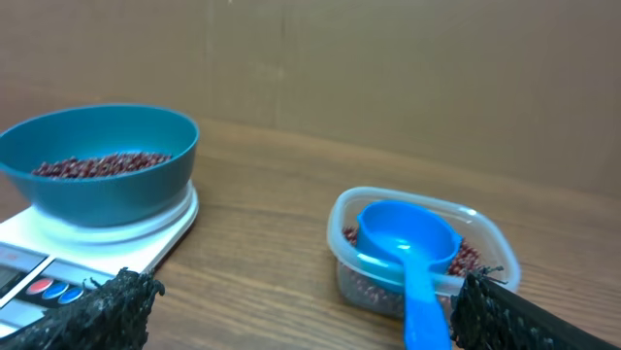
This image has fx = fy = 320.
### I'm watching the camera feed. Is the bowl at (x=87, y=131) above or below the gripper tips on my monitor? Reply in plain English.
The bowl at (x=87, y=131) appears above the gripper tips in the image.

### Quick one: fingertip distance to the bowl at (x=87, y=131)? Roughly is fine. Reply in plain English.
Around 14 inches to the bowl at (x=87, y=131).

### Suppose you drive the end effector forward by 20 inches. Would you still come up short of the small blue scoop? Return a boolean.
False

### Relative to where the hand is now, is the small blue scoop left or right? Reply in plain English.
I'd say right.

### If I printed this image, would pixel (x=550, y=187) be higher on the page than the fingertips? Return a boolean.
True.

